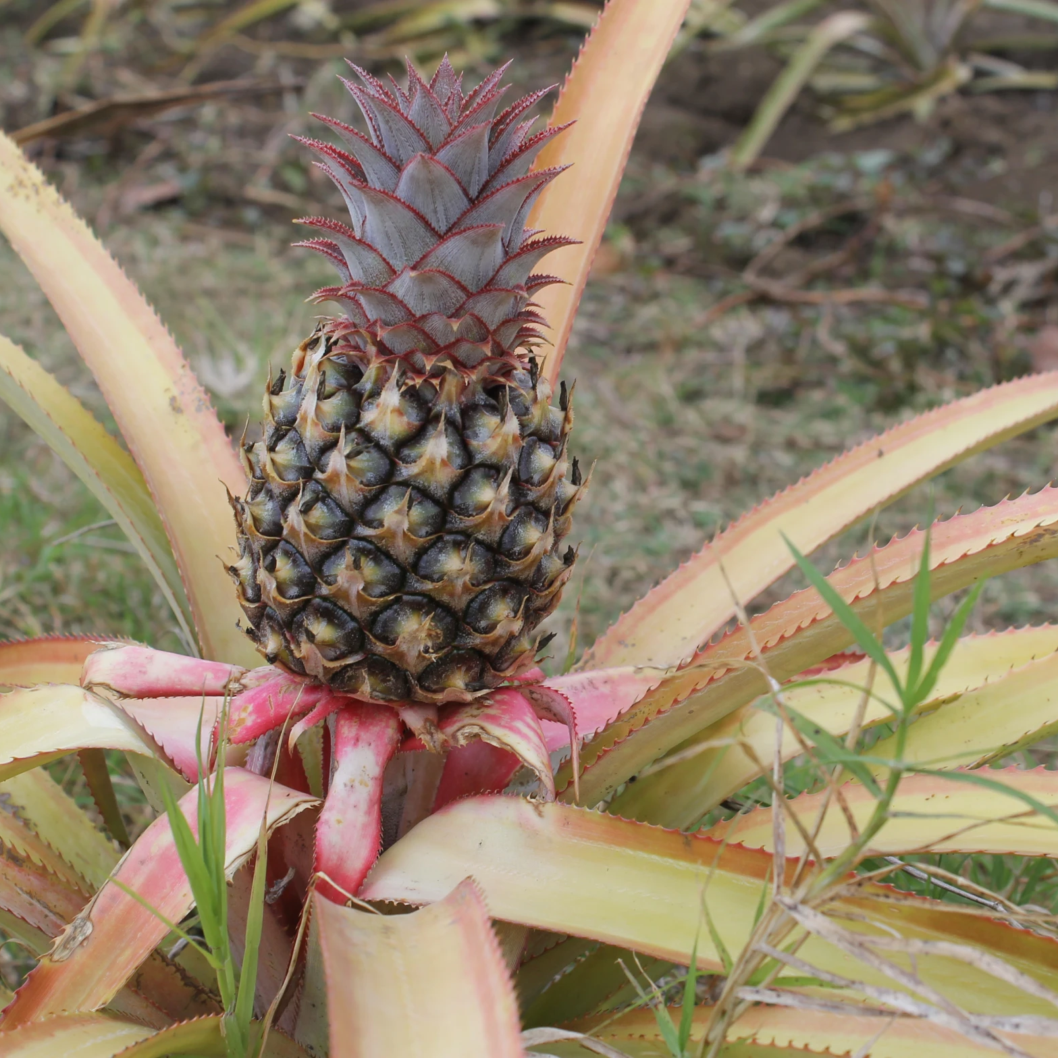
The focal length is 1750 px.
Does a 7 inches opening suffice to grasp the pineapple crown across its width? (yes/no)
=> yes
Width of the pineapple greater than 9 inches? (yes/no)
=> no
What would the pineapple measure tip to tip? A rough figure will do.
=> 8 inches
Nearer to camera: the yellow-green leaf at pixel 894,476, or the pink leaf at pixel 135,923?
=> the pink leaf
